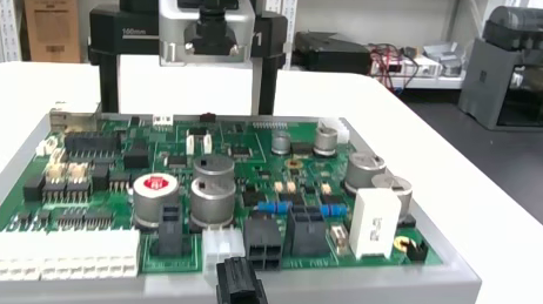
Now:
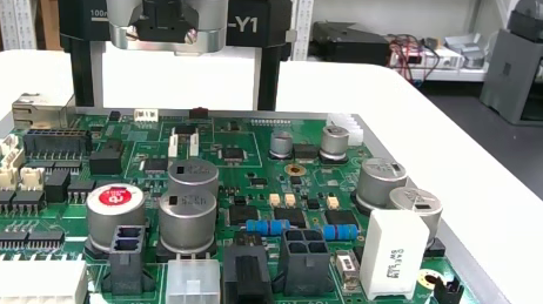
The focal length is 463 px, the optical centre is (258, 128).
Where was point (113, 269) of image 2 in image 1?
[161, 237]
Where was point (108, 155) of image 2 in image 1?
[138, 153]
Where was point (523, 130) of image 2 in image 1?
[499, 135]
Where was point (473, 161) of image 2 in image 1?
[447, 162]
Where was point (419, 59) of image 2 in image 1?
[398, 67]
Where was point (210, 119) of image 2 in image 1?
[218, 122]
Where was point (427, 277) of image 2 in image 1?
[401, 243]
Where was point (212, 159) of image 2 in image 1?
[224, 155]
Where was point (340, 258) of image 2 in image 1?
[333, 229]
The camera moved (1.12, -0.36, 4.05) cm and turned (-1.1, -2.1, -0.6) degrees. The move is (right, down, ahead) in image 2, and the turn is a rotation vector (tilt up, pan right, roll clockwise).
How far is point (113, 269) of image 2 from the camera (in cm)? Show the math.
In image 1: (161, 237)
Lens distortion: small
Corrected for the turn = (161, 237) rotated by (1.1, 2.1, 0.6) degrees = (178, 226)
Shift in x = 178 − 113 = 65 px
Pixels from centre = 178 − 258 = -80 px
Depth = (focal length × move right − pixels from centre × move ahead) ÷ shift = (463 × 1.12 − (-80) × 4.05) ÷ 65 = (518.56 − (-324)) ÷ 65 = 842.56 ÷ 65 = 13.0 cm
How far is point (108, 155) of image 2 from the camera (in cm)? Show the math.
In image 1: (138, 153)
Lens distortion: small
Corrected for the turn = (138, 153) rotated by (1.1, 2.1, 0.6) degrees = (156, 143)
Shift in x = 156 − 108 = 48 px
Pixels from centre = 156 − 258 = -102 px
Depth = (focal length × move right − pixels from centre × move ahead) ÷ shift = (463 × 1.12 − (-102) × 4.05) ÷ 48 = (518.56 − (-413.1)) ÷ 48 = 931.66 ÷ 48 = 19.4 cm
